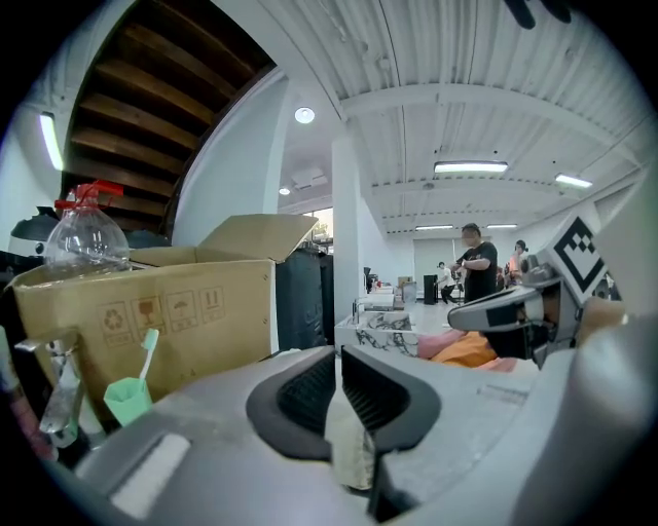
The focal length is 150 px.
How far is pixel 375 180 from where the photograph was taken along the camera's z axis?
2634mm

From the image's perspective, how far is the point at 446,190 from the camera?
2378 millimetres

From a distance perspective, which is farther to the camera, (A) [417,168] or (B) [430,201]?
(B) [430,201]

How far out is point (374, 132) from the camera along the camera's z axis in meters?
1.543

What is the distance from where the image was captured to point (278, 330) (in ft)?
2.953

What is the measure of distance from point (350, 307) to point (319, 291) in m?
0.326

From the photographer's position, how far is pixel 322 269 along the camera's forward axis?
1523 millimetres

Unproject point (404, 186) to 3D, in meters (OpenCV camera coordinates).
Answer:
(1.358, -1.520, 2.589)

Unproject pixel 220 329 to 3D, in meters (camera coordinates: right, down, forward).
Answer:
(-0.234, 0.131, 0.268)

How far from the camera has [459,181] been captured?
2139mm

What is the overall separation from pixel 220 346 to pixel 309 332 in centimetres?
79.5

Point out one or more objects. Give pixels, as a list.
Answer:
- box (155, 308)

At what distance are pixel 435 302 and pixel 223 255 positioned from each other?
5.436 m

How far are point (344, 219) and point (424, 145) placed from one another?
1.714 meters

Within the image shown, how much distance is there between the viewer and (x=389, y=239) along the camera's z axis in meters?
4.972

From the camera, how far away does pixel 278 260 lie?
1.373ft

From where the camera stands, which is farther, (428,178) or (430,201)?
(430,201)

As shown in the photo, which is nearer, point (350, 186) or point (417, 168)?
point (350, 186)
